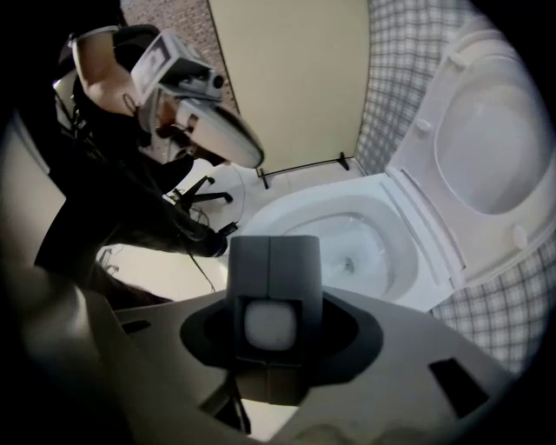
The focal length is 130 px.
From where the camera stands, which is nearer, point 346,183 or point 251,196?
point 346,183

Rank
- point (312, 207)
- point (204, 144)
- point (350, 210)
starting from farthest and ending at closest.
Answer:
point (350, 210), point (312, 207), point (204, 144)

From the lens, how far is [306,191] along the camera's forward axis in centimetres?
32.9

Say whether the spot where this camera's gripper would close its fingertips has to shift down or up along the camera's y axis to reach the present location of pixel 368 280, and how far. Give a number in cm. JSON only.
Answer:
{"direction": "down", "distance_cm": 13.1}

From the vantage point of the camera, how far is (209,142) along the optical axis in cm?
10.8

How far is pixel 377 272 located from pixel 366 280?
1.72 inches

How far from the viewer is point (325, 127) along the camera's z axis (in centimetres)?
78.2

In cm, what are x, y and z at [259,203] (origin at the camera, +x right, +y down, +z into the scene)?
(-13.2, -11.7, 90.8)

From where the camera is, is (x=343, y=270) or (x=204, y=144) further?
(x=343, y=270)

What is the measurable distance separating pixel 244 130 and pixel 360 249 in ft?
1.531

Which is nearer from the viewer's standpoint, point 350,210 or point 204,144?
point 204,144

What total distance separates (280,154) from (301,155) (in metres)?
0.164

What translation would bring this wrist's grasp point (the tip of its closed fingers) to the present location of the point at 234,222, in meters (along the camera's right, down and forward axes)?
(-0.293, -0.042, 0.761)

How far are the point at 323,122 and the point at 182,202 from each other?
3.723 ft

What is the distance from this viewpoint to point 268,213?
306 mm

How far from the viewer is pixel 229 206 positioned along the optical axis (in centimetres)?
94.1

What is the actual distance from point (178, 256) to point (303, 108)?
132.8cm

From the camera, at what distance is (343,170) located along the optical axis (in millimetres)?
948

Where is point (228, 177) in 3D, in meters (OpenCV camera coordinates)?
(-0.441, -0.383, 1.103)

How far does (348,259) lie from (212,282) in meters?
0.728

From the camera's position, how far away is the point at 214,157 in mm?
164

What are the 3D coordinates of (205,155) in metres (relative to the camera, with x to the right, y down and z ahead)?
(-0.104, -0.093, 0.162)

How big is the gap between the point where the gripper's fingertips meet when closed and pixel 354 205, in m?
0.332

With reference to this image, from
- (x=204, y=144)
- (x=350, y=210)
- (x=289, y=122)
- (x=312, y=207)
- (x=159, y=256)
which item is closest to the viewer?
(x=204, y=144)

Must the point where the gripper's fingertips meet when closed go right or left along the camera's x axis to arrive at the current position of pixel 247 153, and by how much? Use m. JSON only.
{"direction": "left", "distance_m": 0.024}

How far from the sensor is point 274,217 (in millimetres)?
302

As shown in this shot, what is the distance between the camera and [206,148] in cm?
11.4
